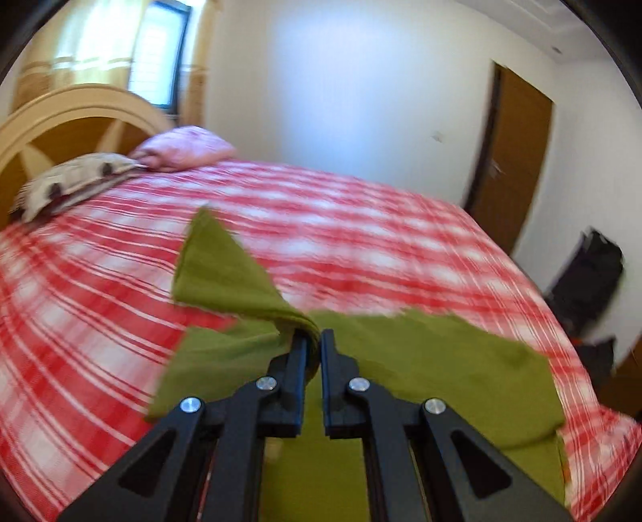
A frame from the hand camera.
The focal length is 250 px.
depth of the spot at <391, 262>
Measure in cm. Approx. 50 cm.
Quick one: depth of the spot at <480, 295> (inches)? Approx. 18 in.
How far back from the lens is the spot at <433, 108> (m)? Approx. 1.66 m.
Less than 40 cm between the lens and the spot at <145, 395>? Yep.
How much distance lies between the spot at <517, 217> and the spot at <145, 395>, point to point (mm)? Approx. 3059 mm.
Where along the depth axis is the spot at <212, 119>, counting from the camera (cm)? Approx. 190 cm.
